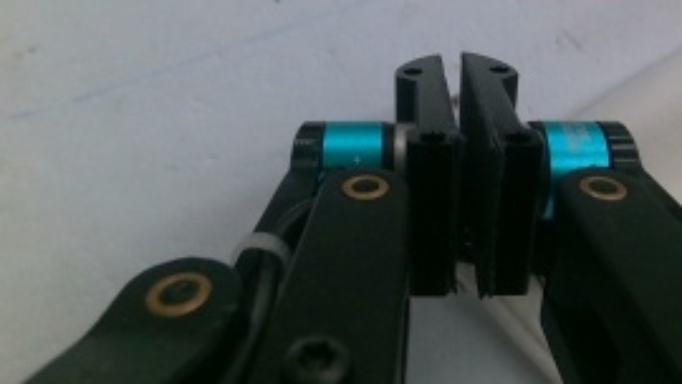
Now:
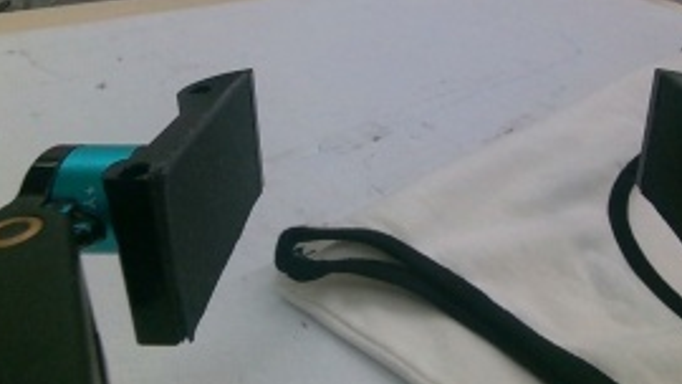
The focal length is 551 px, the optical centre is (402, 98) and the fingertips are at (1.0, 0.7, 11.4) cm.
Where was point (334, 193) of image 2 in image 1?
[506, 37]
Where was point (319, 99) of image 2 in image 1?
out of view
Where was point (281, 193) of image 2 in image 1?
[424, 27]
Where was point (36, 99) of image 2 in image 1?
out of view
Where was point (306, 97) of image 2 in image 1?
out of view
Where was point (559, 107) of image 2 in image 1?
out of view
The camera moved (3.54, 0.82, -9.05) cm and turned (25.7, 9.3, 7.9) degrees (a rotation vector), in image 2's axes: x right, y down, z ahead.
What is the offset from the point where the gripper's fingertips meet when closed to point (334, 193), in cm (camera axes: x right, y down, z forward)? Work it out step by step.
In image 1: (506, 37)
Lens distortion: small
Corrected for the turn = (506, 37) rotated by (-25.7, -9.3, -7.9) degrees = (425, 282)
Parallax in x = 425 - 334 = 91 px
Pixels from centre = 425 - 402 = 23 px
Depth = (focal length · move right - pixels from centre · move ahead) / parallax = (551 · 3.54 - 23 · (-9.05)) / 91 = (1950.54 - (-208.15)) / 91 = 2158.69 / 91 = 23.7 cm
Right of the camera = (x - centre x) · depth / focal length = (334 - 402) · 23.7 / 551 = -2.9 cm
Down from the camera = (y - centre y) · depth / focal length = (193 - 98) · 23.7 / 551 = 4.1 cm
Offset = (right, down, depth) - fingertips = (-2.9, 4.1, 23.7) - (1.0, 0.7, 11.4) = (-3.9, 3.4, 12.3) cm
Would closing now pinch that exact spot? no
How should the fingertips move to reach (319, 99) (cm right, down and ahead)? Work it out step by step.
In image 1: out of view, so can't triangulate
Depth ≈ 30.6 cm
Right of the camera = (x - centre x) · depth / focal length = (319 - 402) · 30.6 / 551 = -4.6 cm
Down from the camera = (y - centre y) · depth / focal length = (99 - 98) · 30.6 / 551 = 0.1 cm
Offset = (right, down, depth) - fingertips = (-4.6, 0.1, 30.6) - (1.0, 0.7, 11.4) = (-5.6, -0.6, 19.2) cm
Would closing now pinch that exact spot? no
